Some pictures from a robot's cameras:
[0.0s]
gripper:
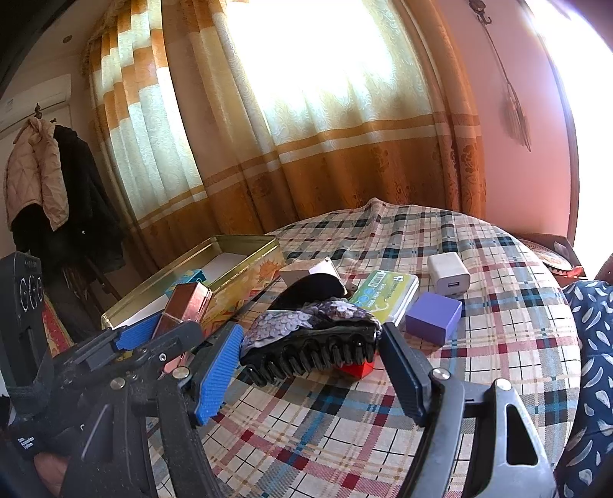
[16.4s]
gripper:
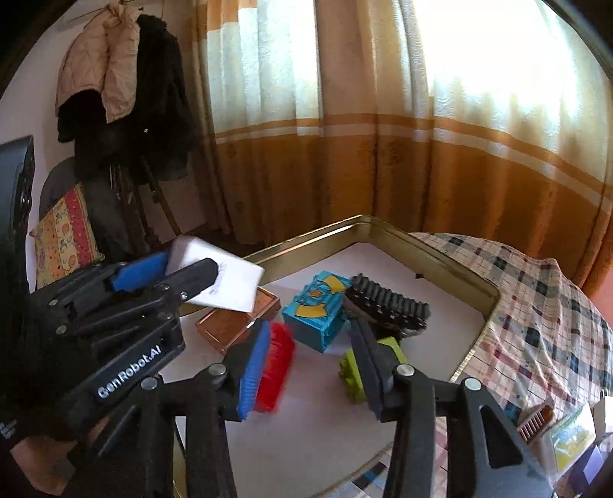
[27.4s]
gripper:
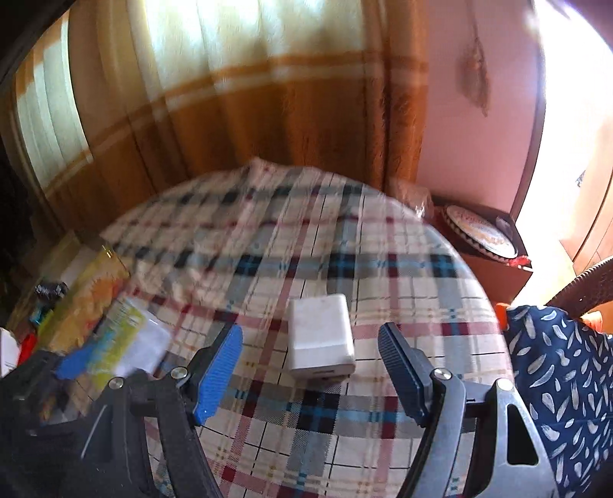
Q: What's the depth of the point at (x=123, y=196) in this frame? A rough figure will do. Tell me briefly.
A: That's 56cm.
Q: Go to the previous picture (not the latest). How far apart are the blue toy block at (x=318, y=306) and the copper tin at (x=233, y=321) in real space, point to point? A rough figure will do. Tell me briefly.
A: ~7cm
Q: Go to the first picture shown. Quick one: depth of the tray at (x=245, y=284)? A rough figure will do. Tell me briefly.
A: 30cm.
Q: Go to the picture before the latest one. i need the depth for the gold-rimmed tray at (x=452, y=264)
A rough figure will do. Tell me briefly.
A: It's roughly 21cm from the lens.
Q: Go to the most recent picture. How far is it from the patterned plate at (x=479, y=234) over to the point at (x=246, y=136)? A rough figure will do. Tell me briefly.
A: My estimate is 65cm.
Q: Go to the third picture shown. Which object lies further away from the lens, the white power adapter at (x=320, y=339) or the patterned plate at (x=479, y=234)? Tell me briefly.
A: The farther one is the patterned plate.
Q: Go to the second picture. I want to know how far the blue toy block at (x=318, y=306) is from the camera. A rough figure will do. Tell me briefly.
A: 19cm from the camera.
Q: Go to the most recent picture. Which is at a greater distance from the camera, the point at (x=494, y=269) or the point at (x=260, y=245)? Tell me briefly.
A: The point at (x=494, y=269).
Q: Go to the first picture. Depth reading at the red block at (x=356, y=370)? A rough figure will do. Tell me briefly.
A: Around 16cm.
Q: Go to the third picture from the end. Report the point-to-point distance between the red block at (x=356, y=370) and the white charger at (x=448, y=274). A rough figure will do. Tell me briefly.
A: approx 13cm
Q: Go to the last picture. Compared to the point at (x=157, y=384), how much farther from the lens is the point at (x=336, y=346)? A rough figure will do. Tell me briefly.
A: 6cm more distance.
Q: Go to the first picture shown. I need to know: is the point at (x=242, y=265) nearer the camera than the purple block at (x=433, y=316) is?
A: No.
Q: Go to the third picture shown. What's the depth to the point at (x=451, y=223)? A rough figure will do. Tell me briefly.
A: Roughly 53cm from the viewpoint.
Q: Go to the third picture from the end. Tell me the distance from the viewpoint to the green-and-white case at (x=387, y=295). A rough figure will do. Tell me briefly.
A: Around 20cm.
